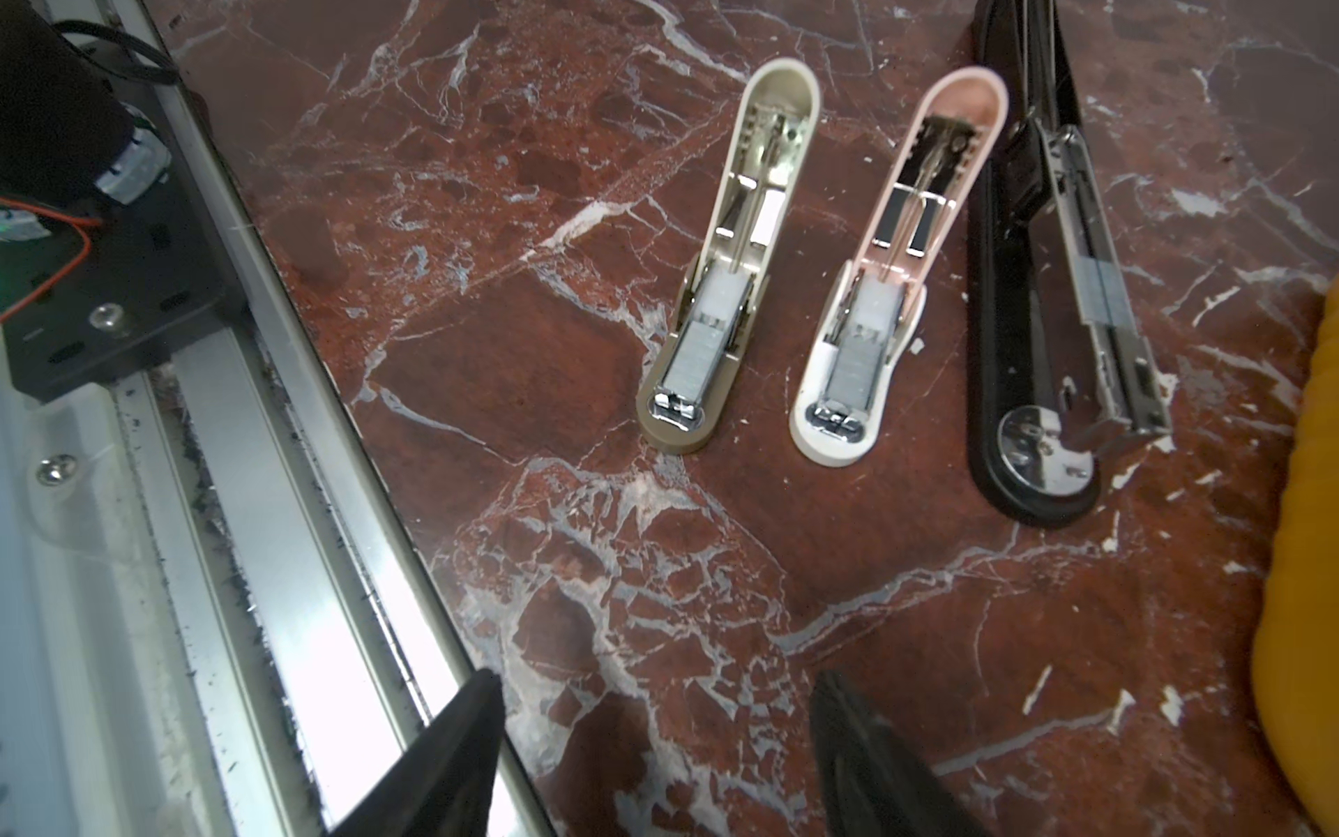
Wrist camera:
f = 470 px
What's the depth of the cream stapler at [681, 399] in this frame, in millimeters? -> The camera is 149 millimeters from the cream stapler at [681, 399].
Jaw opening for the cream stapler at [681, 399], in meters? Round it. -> 0.02 meters or so.
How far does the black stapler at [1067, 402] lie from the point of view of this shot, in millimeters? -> The depth is 137 millimeters.
